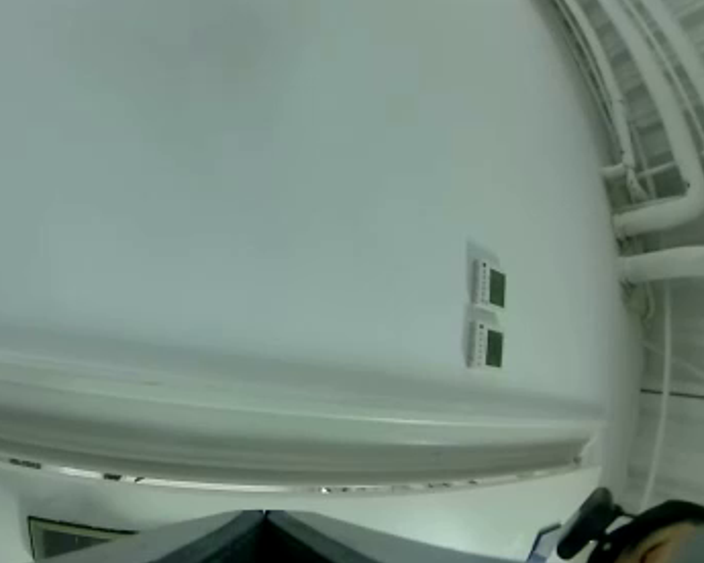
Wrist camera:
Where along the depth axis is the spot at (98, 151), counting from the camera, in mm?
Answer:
It's about 315 millimeters away.
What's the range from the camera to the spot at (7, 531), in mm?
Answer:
The depth is 132 millimeters.
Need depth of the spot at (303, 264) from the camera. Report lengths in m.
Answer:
Depth: 0.421 meters.
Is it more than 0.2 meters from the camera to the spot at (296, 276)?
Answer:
Yes
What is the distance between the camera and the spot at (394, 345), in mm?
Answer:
The camera is 473 millimeters from the spot at (394, 345).
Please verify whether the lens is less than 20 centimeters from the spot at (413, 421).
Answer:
No
